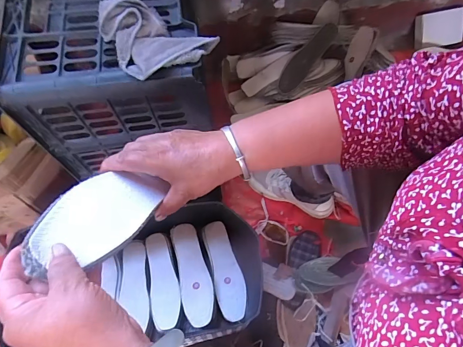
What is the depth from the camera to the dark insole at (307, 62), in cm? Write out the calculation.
Edge pixels: (334, 23), (279, 92)
Actual size across the view ≈ 24.6 cm
Apparent size = √((334 − 279)² + (92 − 23)²) = 88 px
Focal length ≈ 320 px
Depth = focal length × actual size ÷ apparent size = 320 × 24.6 ÷ 88 = 89.5 cm
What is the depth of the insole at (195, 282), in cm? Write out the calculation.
Edge pixels: (185, 223), (202, 327)
Actual size across the view ≈ 23.8 cm
Apparent size = √((202 − 185)² + (327 − 223)²) = 105 px
Depth = focal length × actual size ÷ apparent size = 320 × 23.8 ÷ 105 = 72.5 cm
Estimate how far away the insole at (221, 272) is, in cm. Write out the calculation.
Edge pixels: (214, 221), (237, 322)
Actual size across the view ≈ 23.8 cm
Apparent size = √((237 − 214)² + (322 − 221)²) = 104 px
Depth = focal length × actual size ÷ apparent size = 320 × 23.8 ÷ 104 = 73.2 cm
